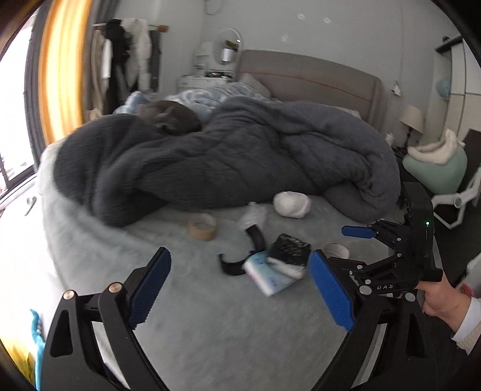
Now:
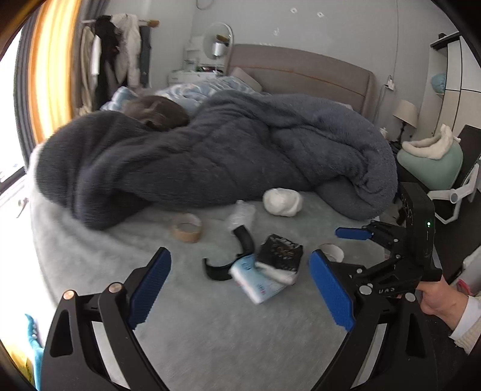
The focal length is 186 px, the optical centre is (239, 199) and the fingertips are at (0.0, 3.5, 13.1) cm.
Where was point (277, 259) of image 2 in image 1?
[287, 255]
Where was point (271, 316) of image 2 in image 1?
[281, 308]
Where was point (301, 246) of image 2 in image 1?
[309, 244]
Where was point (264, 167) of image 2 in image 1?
[274, 172]
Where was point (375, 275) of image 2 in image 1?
[375, 272]
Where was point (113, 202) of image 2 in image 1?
[130, 201]
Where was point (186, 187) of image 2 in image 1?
[201, 188]
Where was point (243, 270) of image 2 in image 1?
[256, 264]
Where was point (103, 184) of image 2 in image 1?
[123, 183]
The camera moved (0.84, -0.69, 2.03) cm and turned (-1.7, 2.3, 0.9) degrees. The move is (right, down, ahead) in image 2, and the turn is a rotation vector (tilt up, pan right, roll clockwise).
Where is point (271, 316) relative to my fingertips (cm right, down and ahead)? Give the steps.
Same point in image 1: (281, 308)
Lens distortion: too large to triangulate
Estimated depth ≈ 17.7 cm
Right of the camera ≈ 3.6 cm
Down from the camera ≈ 13.3 cm
From the fingertips = (right, down, depth) - fingertips = (3.6, 13.3, 17.7) - (0.0, 3.5, 13.1) = (3.6, 9.8, 4.6) cm
Between the fingers? no
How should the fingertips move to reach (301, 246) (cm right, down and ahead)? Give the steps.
Same point in image 1: (309, 244)
Lens distortion: small
Corrected for the turn = (309, 244) rotated by (1.7, -2.3, -0.9) degrees = (301, 237)
Disparity in y = 237 - 246 = -9 px, too small to triangulate
Estimated depth ≈ 24.8 cm
Right of the camera ≈ 8.8 cm
Down from the camera ≈ 6.7 cm
From the fingertips = (right, down, depth) - fingertips = (8.8, 6.7, 24.8) - (0.0, 3.5, 13.1) = (8.8, 3.2, 11.7) cm
Between the fingers? no
